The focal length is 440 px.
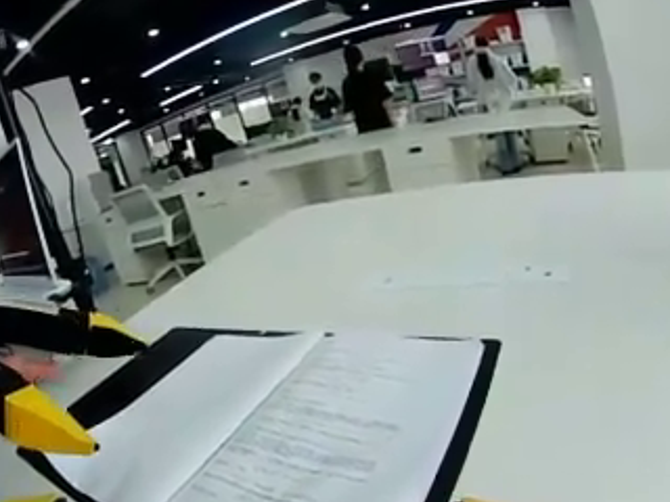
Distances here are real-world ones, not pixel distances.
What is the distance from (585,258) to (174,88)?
5.907 metres

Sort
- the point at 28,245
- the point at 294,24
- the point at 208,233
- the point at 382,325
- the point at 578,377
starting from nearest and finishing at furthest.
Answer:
the point at 578,377 → the point at 382,325 → the point at 28,245 → the point at 208,233 → the point at 294,24

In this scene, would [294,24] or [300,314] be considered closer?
[300,314]

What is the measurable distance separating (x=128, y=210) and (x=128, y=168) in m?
2.155

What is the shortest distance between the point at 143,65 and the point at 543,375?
603.5 centimetres

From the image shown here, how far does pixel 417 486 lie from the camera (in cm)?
26.6

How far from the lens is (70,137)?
13.752 ft

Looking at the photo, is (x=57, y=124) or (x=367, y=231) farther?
(x=57, y=124)

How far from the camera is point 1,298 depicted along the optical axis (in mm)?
241

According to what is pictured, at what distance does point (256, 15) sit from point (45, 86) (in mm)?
2685

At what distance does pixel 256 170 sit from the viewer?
2891 millimetres

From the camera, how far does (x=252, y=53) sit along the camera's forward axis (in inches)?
223.74

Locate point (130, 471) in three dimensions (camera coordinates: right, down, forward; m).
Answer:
(-0.182, 0.200, 0.335)

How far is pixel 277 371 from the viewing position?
45.6 cm

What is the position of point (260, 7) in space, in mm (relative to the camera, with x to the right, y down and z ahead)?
(-766, -3064, 4874)

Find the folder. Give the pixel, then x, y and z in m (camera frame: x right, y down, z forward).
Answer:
(298, 444), at (-0.026, 0.156, 0.334)

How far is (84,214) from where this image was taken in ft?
11.882

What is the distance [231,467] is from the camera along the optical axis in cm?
32.1
